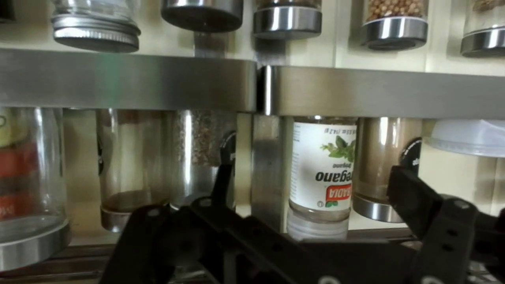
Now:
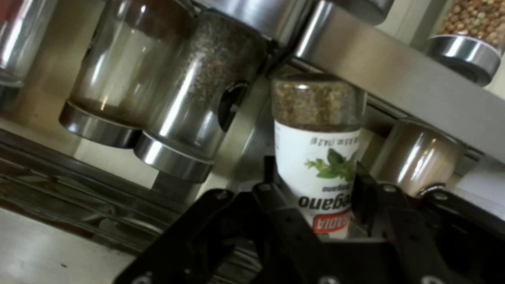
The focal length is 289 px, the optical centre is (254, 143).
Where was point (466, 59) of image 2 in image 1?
[398, 35]
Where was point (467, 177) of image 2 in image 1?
[437, 126]
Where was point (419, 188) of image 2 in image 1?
[401, 150]
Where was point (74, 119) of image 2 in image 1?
[114, 222]
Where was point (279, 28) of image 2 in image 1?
[244, 103]
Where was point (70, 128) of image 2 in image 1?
[113, 230]
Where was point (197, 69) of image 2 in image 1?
[192, 142]
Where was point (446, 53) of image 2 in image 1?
[381, 36]
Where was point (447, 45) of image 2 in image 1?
[380, 29]
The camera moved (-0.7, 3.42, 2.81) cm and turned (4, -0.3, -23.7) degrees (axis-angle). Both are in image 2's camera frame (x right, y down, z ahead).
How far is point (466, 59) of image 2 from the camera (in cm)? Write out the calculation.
Match in image 1: (398, 35)
Lens distortion: small
With the camera's turn undone = (398, 35) rotated by (-4, 0.3, 23.7) degrees = (424, 122)
Parallax in y = 122 - 59 = 63 px
Pixels from centre = 122 - 143 = -21 px
Depth = (focal length × move down - pixels from centre × move ahead) / parallax = (289 × 3.42 - (-21) × 2.81) / 63 = (988.38 - (-59.01)) / 63 = 1047.39 / 63 = 16.6 cm
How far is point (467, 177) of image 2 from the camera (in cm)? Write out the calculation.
Match in image 1: (437, 126)
Lens distortion: small
With the camera's turn undone = (437, 126) rotated by (-4, 0.3, 23.7) degrees = (428, 222)
Parallax in y = 222 - 177 = 45 px
Pixels from centre = 222 - 143 = 79 px
Depth = (focal length × move down - pixels from centre × move ahead) / parallax = (289 × 3.42 - 79 × 2.81) / 45 = (988.38 - 221.99) / 45 = 766.39 / 45 = 17.0 cm
